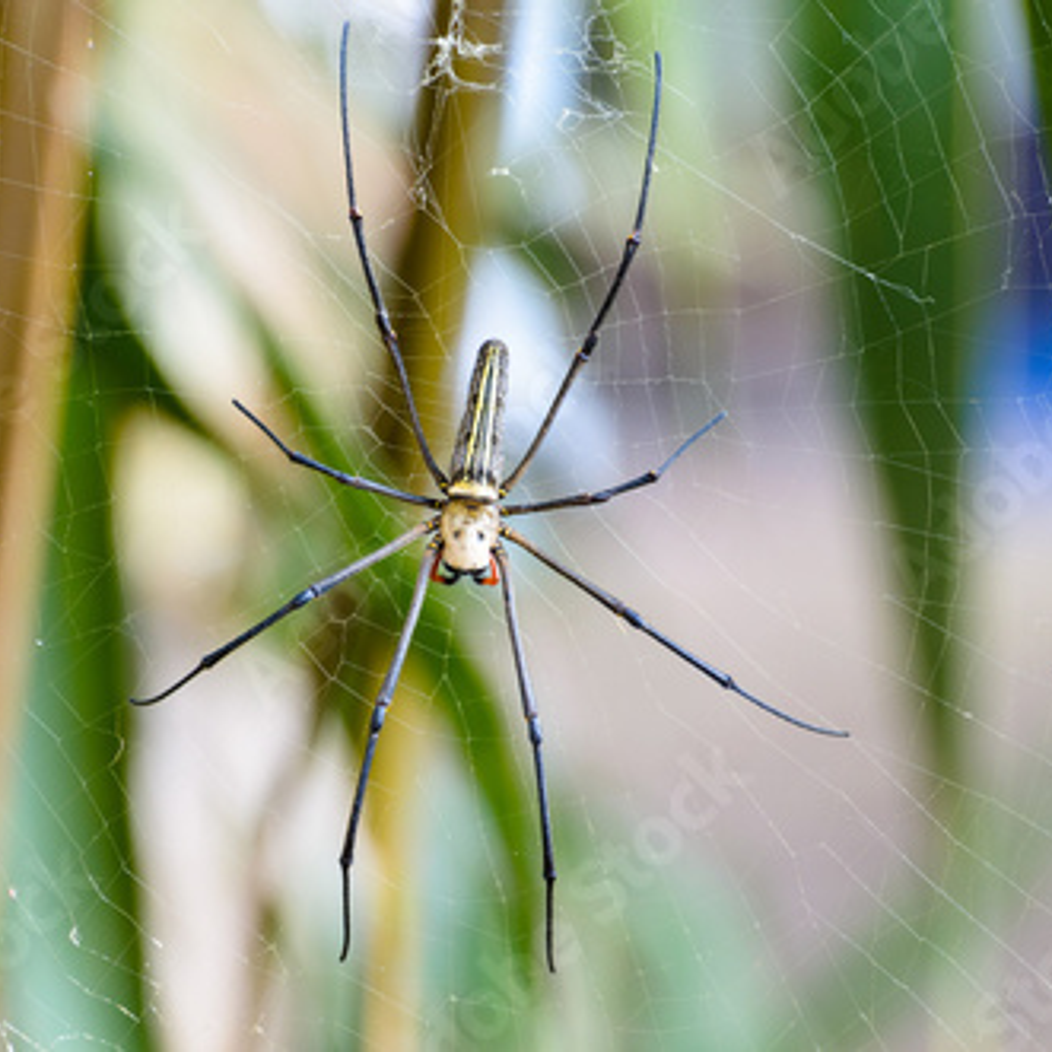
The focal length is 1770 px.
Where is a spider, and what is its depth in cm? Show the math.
Position in the image: (475, 519)
Endpoints: (341, 958), (659, 55)
Span in the image = √((659 − 341)² + (958 − 55)²) = 957 px
Real span ≈ 14.3 cm
Depth = focal length × real span ÷ span in the image = 1770 × 14.3 ÷ 957 = 26.4 cm
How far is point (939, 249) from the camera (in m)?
0.23
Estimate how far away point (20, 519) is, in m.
0.22
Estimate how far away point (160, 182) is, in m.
0.23
